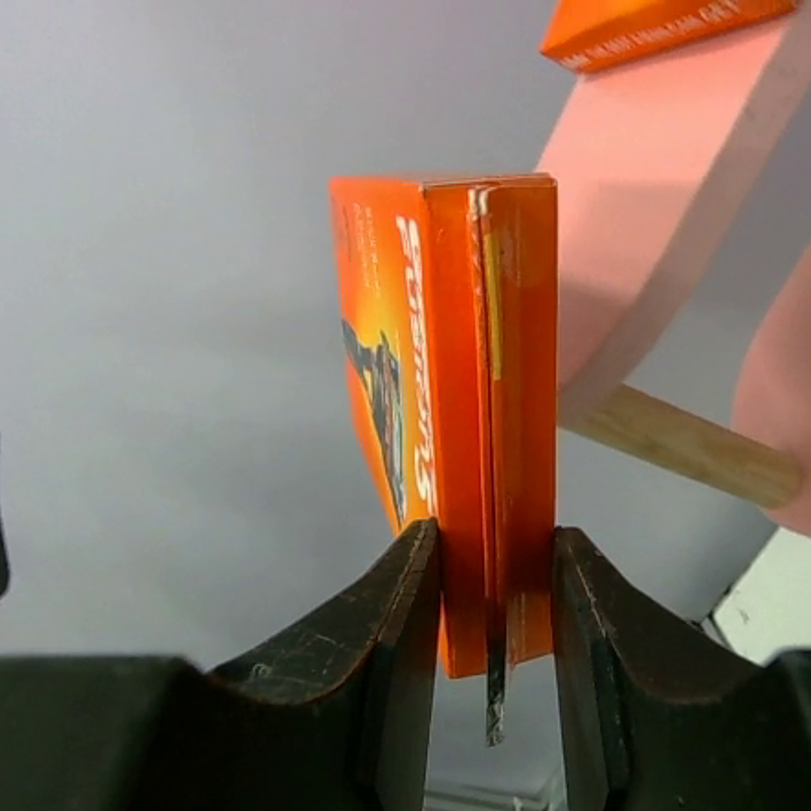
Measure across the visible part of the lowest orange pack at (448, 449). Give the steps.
Real size: about 9.0 cm
Endpoints: (442, 178), (454, 675)
Size in the image = sqrt((454 - 442)^2 + (675 - 178)^2) = 497 px
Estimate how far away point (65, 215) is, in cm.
46.3
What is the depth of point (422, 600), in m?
0.113
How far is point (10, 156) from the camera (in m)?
0.443
